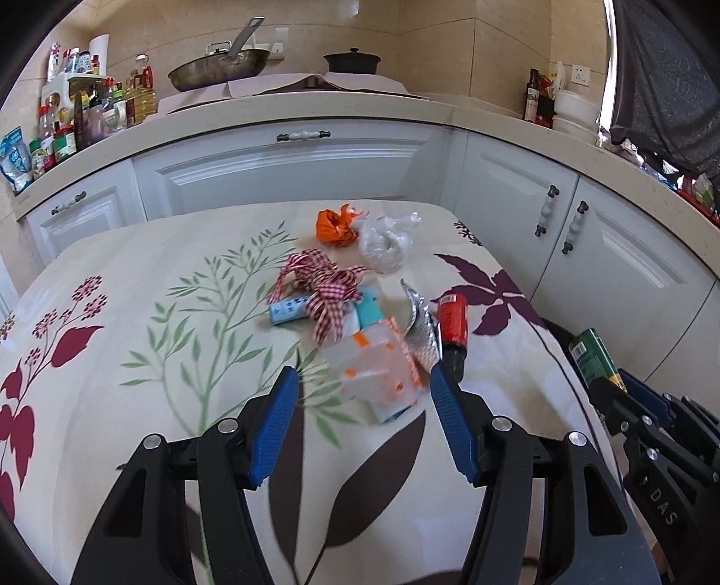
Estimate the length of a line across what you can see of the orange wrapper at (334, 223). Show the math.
Real size ≈ 3.5 cm
Edge pixels: (316, 220), (350, 226)
Size in pixels = √((350 - 316)² + (226 - 220)²) = 35 px
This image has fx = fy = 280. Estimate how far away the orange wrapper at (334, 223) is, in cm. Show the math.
Depth = focal length · real size / size in pixels = 280 · 3.5 / 35 = 28.0 cm
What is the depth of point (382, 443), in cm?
13.4
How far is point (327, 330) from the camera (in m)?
0.179
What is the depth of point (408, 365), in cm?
13.7
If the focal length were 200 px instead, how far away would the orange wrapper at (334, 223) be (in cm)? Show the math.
Depth = focal length · real size / size in pixels = 200 · 3.5 / 35 = 20.0 cm
